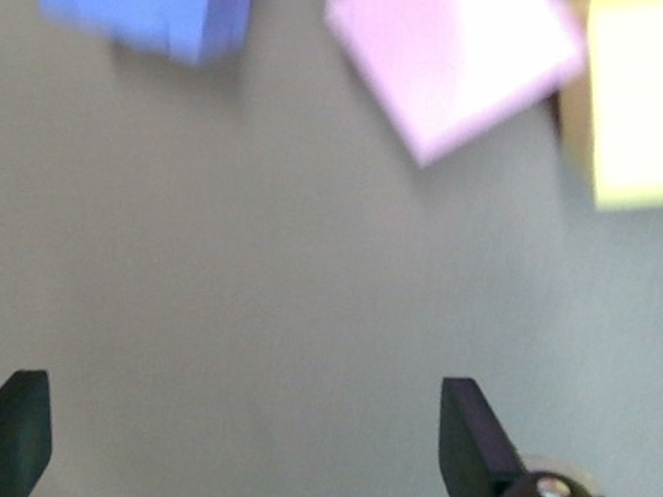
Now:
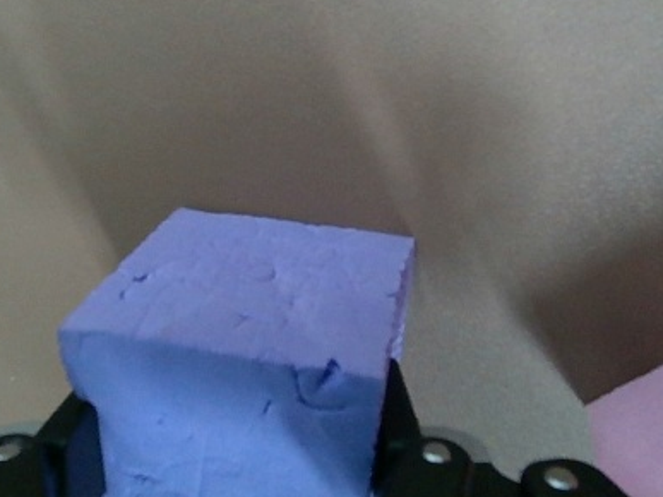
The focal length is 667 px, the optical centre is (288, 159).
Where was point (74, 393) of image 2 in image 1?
on the gripper
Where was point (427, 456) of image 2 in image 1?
on the gripper
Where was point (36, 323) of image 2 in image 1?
out of view
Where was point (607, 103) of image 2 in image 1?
out of view
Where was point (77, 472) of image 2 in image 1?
on the gripper
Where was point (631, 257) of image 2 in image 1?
out of view
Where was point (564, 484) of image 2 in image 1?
on the gripper
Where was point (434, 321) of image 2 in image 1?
out of view
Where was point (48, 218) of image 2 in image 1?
out of view
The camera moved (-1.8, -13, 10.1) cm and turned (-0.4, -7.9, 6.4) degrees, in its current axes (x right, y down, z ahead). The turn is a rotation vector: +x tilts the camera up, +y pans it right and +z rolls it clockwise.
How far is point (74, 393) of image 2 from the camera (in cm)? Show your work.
Same point in image 1: it moves with the camera, so can't triangulate
Depth by eye ≈ 13.3 cm
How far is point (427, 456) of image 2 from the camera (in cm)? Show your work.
Same point in image 1: it moves with the camera, so can't triangulate
Depth by eye ≈ 11.4 cm
